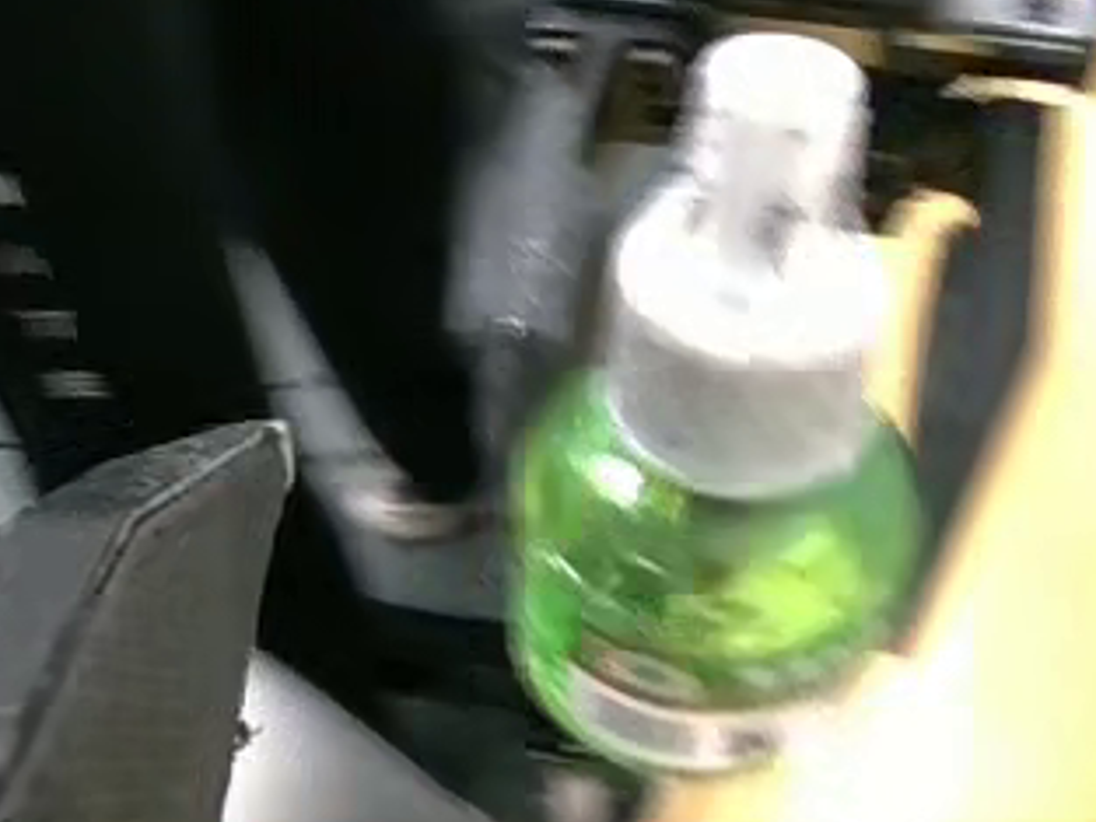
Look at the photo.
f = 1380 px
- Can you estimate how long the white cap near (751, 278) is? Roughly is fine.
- The real-world length of the white cap near (751, 278) comes to approximately 44 mm.
